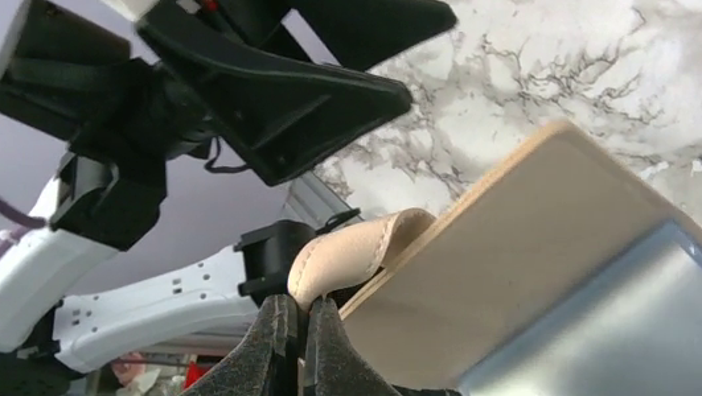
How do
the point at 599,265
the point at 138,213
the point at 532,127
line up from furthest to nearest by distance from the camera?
the point at 532,127 → the point at 138,213 → the point at 599,265

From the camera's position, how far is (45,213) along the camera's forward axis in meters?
0.406

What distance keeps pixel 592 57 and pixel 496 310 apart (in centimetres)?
31.5

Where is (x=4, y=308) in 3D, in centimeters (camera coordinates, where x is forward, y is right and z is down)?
(44.6, -28.1, 8.9)

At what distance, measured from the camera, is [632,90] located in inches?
15.23

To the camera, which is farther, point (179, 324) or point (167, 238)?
point (167, 238)

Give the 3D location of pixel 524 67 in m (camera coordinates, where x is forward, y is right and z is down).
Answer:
(0.475, 0.139, -0.104)

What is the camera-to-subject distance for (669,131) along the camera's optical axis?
35.9 centimetres

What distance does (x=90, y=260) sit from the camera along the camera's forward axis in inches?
16.57

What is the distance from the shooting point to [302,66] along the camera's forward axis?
0.837 feet

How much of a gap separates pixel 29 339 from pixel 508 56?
1.601 ft

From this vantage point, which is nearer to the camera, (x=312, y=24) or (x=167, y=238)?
(x=312, y=24)

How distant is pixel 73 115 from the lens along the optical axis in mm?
328

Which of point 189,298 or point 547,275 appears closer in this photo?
point 547,275

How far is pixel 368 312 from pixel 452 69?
438 mm

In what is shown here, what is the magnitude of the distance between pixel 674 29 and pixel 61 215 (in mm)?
413

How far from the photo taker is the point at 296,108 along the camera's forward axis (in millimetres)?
267

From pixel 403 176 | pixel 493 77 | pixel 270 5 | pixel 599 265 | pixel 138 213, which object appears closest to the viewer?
pixel 599 265

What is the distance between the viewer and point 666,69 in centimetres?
36.8

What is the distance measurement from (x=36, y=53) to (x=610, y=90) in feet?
1.170

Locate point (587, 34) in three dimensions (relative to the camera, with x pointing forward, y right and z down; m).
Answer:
(0.427, 0.170, -0.117)

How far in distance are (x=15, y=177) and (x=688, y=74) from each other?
27.38 inches

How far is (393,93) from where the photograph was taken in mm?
247
